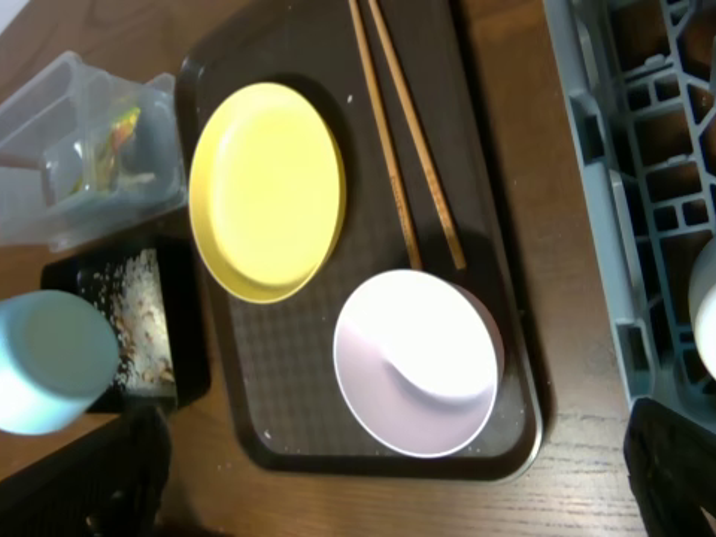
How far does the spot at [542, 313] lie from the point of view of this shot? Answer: 0.300 m
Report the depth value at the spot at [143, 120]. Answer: 0.486 m
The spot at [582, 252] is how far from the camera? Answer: 0.284 m
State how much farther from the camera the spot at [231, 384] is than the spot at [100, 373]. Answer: 0.063 m
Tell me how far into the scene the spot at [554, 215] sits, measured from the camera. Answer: 0.292 m
